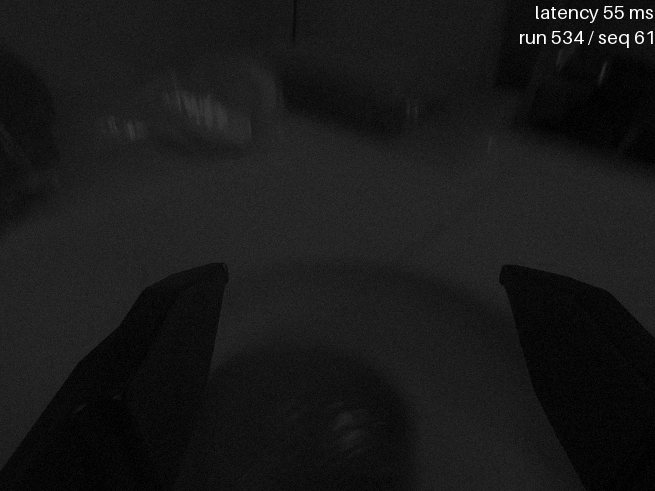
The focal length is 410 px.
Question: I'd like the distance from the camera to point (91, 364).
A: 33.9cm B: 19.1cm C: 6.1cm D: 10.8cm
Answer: C: 6.1cm

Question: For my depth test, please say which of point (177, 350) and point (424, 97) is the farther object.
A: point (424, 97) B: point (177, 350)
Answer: A: point (424, 97)

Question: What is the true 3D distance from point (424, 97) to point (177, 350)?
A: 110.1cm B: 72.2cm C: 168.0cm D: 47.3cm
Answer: D: 47.3cm

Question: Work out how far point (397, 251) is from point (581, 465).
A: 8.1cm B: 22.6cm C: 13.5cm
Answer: B: 22.6cm

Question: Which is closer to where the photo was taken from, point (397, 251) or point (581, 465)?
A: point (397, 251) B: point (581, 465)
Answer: B: point (581, 465)

